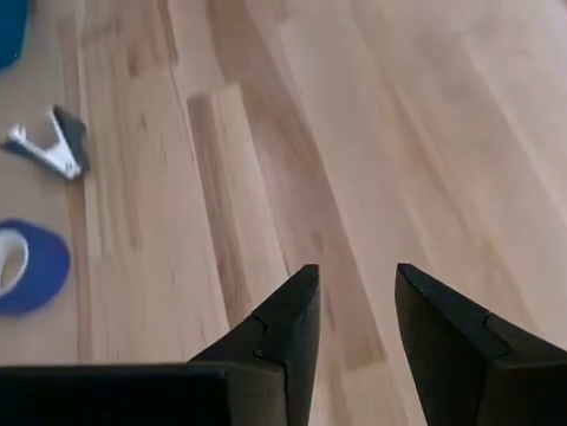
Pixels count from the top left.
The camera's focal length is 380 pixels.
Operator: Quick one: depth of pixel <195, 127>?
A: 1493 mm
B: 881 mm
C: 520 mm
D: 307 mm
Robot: D
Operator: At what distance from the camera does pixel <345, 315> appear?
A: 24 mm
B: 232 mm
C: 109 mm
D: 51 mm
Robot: B
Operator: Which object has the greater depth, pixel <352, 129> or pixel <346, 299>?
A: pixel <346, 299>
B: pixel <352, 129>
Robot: B
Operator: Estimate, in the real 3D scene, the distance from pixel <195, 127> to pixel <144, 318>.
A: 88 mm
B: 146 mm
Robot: B
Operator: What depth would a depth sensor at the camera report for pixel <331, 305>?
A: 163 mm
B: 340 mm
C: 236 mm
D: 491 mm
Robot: C
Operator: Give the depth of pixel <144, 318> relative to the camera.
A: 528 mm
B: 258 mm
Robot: B
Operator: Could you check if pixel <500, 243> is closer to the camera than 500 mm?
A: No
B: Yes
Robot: B
